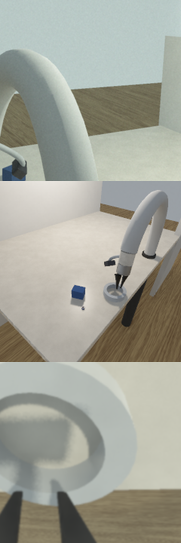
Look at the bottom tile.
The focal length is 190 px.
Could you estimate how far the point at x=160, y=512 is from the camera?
approx. 150.2 cm
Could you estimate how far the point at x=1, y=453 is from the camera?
approx. 12.8 cm
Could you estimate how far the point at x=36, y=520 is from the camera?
approx. 171.4 cm
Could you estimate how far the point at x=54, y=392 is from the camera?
approx. 8.2 cm
